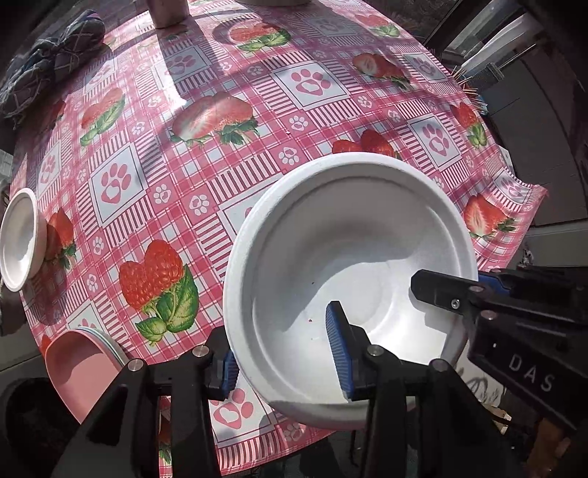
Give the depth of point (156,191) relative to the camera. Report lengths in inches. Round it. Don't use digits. Seven inches.
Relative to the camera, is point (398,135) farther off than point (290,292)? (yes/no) Yes.
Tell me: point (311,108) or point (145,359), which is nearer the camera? Point (145,359).
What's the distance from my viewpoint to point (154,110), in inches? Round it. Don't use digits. Seven inches.
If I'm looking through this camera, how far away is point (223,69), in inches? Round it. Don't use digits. Eight inches.
